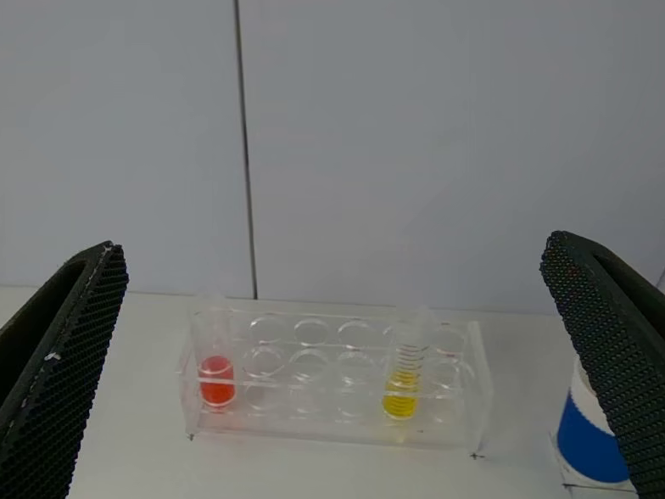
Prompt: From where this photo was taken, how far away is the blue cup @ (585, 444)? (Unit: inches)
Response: 15.8in

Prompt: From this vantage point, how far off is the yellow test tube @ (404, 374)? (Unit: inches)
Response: 16.1in

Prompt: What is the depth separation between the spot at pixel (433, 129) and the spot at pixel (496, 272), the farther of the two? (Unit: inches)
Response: 3.3in

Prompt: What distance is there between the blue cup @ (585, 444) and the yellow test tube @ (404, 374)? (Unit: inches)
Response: 5.4in

